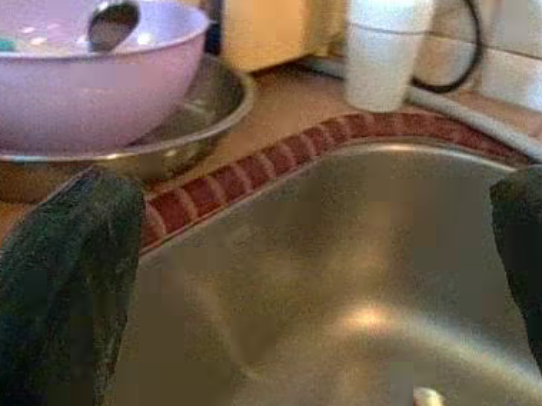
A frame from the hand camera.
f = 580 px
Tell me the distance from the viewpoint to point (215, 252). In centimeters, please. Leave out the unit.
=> 27.5
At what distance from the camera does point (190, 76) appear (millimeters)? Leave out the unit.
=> 261
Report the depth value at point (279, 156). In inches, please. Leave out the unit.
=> 12.1
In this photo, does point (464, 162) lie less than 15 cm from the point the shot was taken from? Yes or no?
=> no
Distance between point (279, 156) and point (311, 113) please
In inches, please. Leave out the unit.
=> 2.5
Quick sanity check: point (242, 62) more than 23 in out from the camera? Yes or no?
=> no
